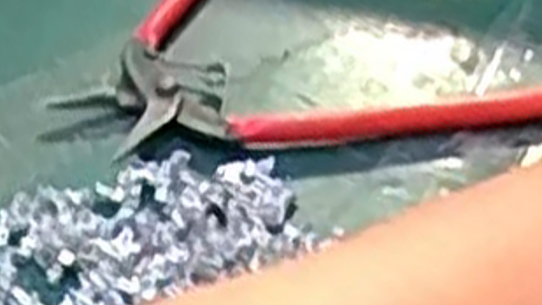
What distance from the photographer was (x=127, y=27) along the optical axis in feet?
1.42

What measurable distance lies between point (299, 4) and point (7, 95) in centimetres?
9.8

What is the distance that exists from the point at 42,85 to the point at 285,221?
3.62 inches

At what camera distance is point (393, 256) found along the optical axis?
253 millimetres

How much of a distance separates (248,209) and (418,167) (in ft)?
0.17

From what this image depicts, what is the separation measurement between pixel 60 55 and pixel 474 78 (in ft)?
0.41

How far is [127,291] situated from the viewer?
340 millimetres

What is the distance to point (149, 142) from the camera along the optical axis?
38.1 cm

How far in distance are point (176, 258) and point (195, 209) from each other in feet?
0.06

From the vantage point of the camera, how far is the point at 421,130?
391mm

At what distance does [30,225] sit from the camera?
357 mm

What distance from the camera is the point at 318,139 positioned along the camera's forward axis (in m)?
0.38

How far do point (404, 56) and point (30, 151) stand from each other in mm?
116

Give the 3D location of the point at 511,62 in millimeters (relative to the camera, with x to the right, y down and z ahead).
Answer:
(70, -27, 415)

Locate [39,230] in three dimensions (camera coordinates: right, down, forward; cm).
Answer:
(-6.0, 2.0, 35.6)

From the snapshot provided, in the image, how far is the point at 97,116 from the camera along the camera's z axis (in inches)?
15.48

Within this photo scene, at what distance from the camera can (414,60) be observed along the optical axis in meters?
0.42

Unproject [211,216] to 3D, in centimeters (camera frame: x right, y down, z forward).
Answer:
(-1.5, 1.7, 36.0)
